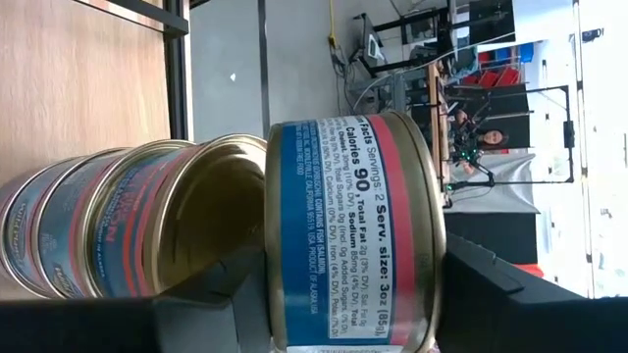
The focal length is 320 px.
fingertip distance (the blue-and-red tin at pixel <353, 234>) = 31mm.
